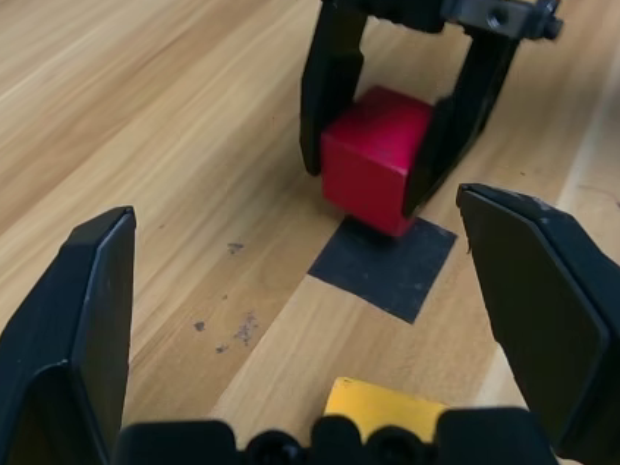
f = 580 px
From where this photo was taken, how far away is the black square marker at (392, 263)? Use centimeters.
Around 25.7 cm
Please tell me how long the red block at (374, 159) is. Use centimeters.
Around 5.7 cm
